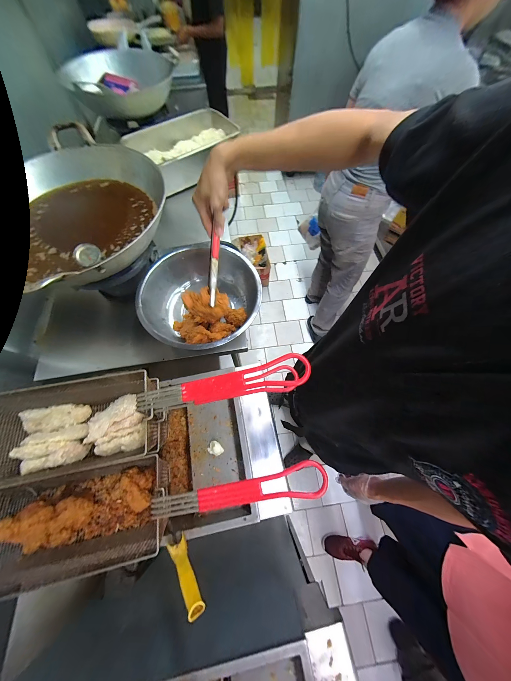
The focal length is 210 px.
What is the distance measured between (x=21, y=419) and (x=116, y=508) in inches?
12.08

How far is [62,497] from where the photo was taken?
50.5cm

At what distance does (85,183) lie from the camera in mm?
746

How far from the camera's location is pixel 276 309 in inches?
71.03

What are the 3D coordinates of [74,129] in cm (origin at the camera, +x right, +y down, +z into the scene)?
(-59.5, -69.4, 70.5)

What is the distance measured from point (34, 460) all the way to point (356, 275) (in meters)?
1.455

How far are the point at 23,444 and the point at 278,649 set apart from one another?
0.679m

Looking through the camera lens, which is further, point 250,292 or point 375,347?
point 250,292

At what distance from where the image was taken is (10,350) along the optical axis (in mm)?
704

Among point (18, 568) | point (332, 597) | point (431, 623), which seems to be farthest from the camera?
point (332, 597)

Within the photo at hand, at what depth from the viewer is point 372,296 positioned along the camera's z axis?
0.287 meters

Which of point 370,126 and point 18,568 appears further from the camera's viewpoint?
point 18,568

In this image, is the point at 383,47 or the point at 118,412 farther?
the point at 383,47

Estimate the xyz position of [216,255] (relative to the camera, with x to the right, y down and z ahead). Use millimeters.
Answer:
(-88, -190, 482)

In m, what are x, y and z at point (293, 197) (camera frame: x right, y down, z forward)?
(0.422, -1.588, 2.381)

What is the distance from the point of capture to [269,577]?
663 mm

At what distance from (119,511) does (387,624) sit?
5.353ft

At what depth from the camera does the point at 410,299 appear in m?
0.215

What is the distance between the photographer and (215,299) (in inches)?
20.44

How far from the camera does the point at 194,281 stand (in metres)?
0.803

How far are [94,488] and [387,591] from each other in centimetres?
125.6

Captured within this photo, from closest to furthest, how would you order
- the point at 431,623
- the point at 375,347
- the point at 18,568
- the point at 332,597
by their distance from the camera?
the point at 375,347, the point at 18,568, the point at 431,623, the point at 332,597

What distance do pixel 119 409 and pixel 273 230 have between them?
88.09 inches
